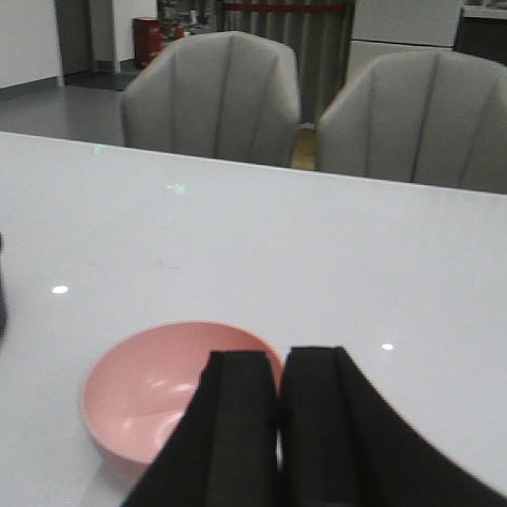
- Left of the end effector or right of it, where's the pink bowl seen at (138, 389)?
Options: right | left
- left
- How far past the fingertips, in the pointing direction, is the pink bowl seen at (138, 389)?
Options: 35 centimetres | 23 centimetres | 53 centimetres | 81 centimetres
- 23 centimetres
